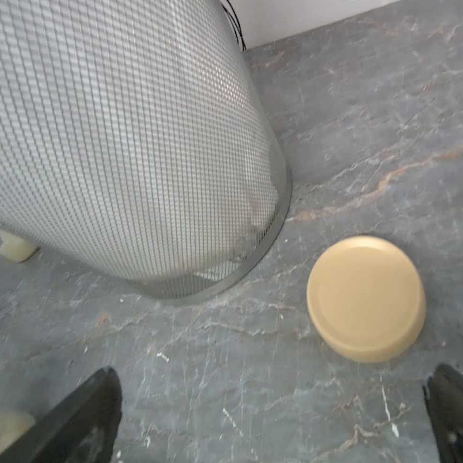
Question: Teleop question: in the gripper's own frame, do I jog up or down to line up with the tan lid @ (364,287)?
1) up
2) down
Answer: 2)

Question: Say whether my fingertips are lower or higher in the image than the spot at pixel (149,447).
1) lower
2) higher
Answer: 2)

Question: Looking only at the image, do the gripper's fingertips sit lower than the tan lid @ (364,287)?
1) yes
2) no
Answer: 1)

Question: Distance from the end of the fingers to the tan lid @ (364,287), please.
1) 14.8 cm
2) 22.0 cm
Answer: 1)

